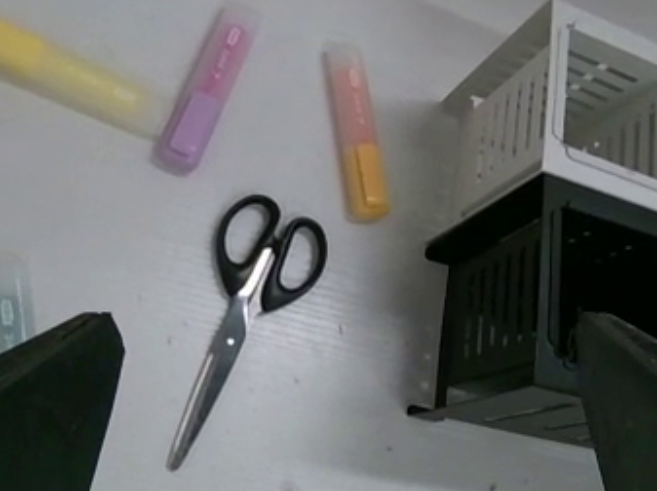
### Along the gripper's forward direction, how far do the fingertips have left to the orange pen?
About 30.9 centimetres.

